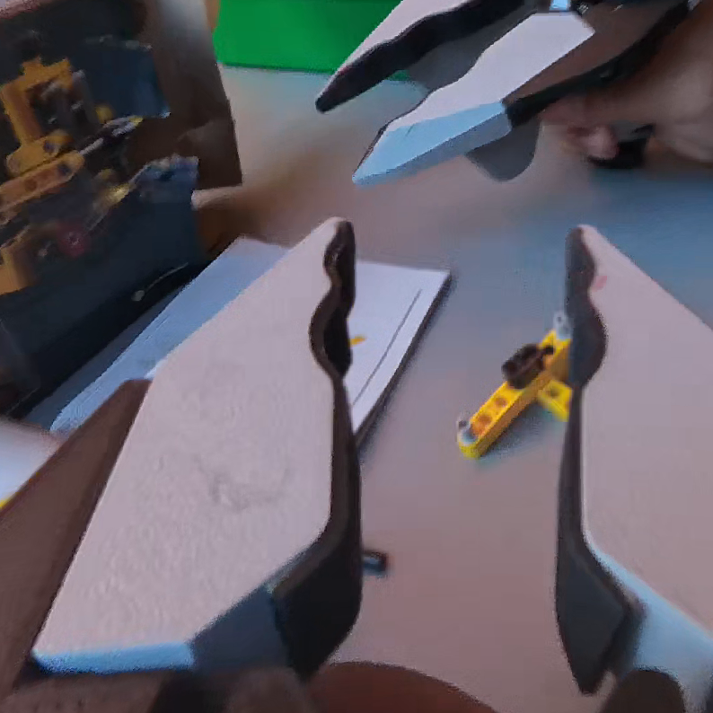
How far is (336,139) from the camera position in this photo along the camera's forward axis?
39.6cm

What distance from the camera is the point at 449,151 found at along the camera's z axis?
25.8cm

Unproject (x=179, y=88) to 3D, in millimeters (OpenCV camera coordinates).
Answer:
(-69, -112, 302)

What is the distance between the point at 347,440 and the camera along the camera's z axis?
8.7cm

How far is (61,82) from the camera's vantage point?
0.780 ft

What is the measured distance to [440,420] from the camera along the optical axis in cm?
24.5

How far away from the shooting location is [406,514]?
222 mm

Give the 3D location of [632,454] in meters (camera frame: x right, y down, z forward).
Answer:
(0.032, 0.011, 0.079)

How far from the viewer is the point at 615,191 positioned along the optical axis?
325 mm

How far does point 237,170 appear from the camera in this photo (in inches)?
13.84

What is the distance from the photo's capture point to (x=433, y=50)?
0.290 m
